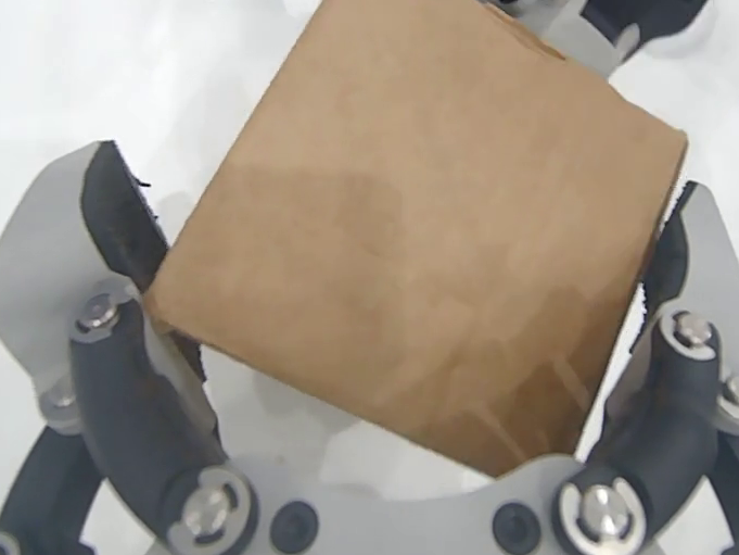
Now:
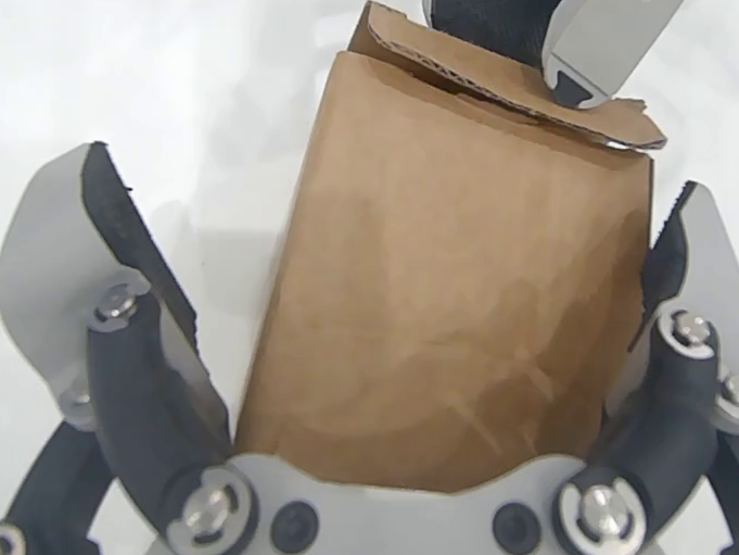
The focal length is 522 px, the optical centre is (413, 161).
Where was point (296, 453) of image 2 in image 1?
out of view
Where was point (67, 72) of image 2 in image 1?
[49, 117]
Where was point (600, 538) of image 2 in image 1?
on the gripper
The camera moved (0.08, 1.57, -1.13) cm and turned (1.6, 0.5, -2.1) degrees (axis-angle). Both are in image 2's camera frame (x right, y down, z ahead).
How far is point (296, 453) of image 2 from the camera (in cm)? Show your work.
In image 1: out of view, so can't triangulate
Depth by eye ≈ 8.5 cm
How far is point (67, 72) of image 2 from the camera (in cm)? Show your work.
In image 1: (49, 117)
Lens distortion: too large to triangulate
Depth by eye ≈ 16.5 cm
